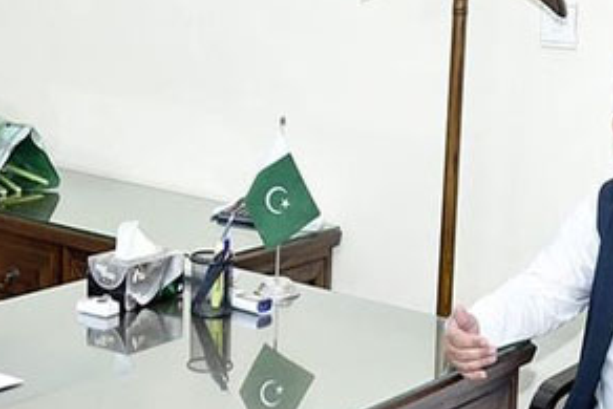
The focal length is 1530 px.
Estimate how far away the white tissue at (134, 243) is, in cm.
284.4
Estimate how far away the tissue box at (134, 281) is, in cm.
282.2
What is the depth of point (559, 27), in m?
3.29
